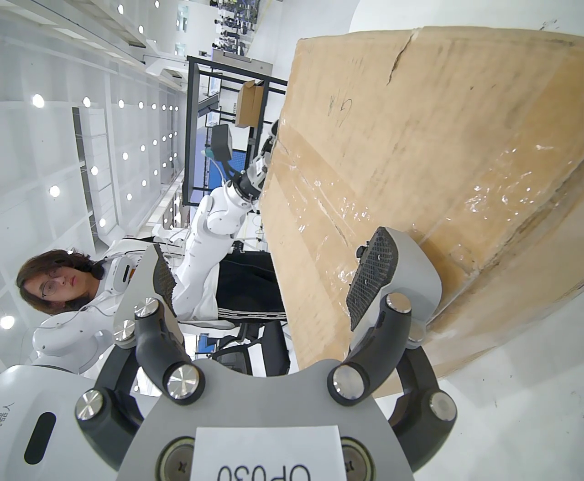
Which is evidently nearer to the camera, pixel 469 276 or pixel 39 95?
pixel 469 276

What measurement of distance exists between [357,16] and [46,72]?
3809 mm

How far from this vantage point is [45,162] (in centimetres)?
258.2

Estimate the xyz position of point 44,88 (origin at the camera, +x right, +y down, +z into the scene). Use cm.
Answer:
(-276.5, -173.8, 239.9)

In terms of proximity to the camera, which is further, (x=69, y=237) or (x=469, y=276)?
(x=69, y=237)

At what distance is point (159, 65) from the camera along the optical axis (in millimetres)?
4232

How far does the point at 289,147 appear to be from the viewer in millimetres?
266

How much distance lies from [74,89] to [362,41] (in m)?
4.32

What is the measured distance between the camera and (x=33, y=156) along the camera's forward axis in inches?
94.90

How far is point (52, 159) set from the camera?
2.67m

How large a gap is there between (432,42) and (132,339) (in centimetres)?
16.9

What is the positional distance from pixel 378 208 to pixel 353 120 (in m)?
0.07

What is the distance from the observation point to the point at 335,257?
0.525 feet

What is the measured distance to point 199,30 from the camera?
162.75 inches

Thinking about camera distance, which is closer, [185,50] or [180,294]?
[180,294]

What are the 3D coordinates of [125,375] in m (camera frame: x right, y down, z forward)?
(-0.051, 0.048, 0.072)

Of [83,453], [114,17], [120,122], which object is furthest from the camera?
[120,122]

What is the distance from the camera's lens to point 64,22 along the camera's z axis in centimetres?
227.3

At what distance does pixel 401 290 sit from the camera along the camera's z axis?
0.08 meters

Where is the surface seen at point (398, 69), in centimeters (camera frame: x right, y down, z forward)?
(5.7, -7.8, 9.9)

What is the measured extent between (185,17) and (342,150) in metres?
5.93

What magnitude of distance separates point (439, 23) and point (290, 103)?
8.21 inches

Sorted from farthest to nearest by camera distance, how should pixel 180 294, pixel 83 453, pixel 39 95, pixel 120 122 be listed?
pixel 120 122, pixel 39 95, pixel 180 294, pixel 83 453
